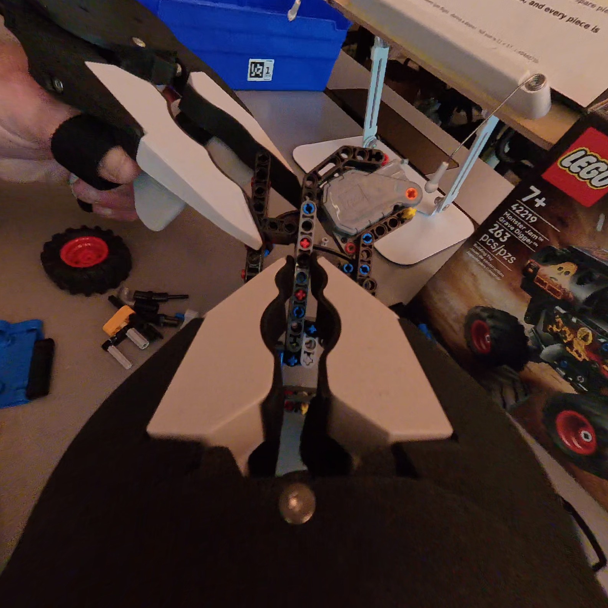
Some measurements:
Q: Checking: how far is the surface at x=397, y=85 from my camera right now, in millimeters? Tell me briefly.
A: Somewhere near 2022 mm.
Q: From this vantage point, how far off is the table seen at x=23, y=278, in millimeters? Tell me briefly.
A: Close to 231 mm.
Q: How far is the surface at x=232, y=284 from where the picture was taken, in millimeters? Tell me briefly.
A: Roughly 273 mm from the viewpoint.
Q: How far would I have to move to get from the surface at x=397, y=85 to the table seen at x=23, y=278 in a straight line, in millimeters? Answer in a sentence.
A: My estimate is 2463 mm.
Q: Which one is less deep in the scene, the surface at x=147, y=87 or the surface at x=428, y=341? Answer in a sentence.
A: Pretty sure it's the surface at x=428, y=341.
Q: checking depth order, the surface at x=365, y=18 or the surface at x=336, y=46 nearer the camera? Tell me briefly.
A: The surface at x=365, y=18, I think.
Q: Length of the straight line joining the surface at x=365, y=18 and the surface at x=428, y=341, in millimeters? Answer in a sentence.
A: It's about 341 mm.
Q: Find the distance between the surface at x=511, y=224 and the surface at x=147, y=87. Measure in millimeters. Tell me briefly.
A: Close to 221 mm.
